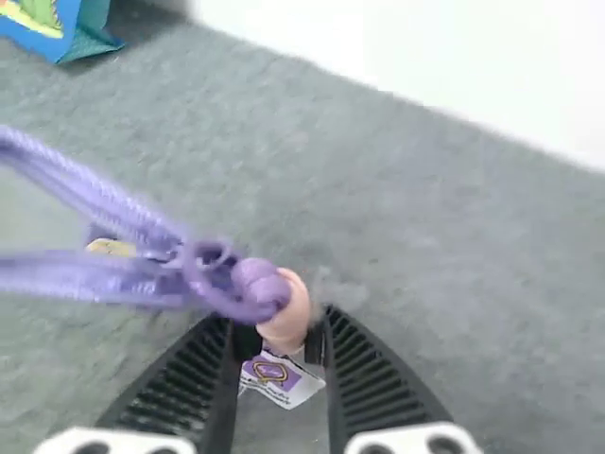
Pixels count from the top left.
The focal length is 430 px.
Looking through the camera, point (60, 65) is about 470 mm away.
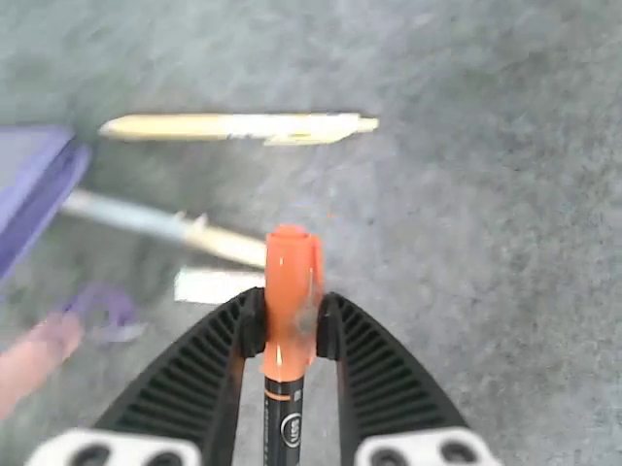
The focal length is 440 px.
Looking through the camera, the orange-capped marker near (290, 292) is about 124 mm away.
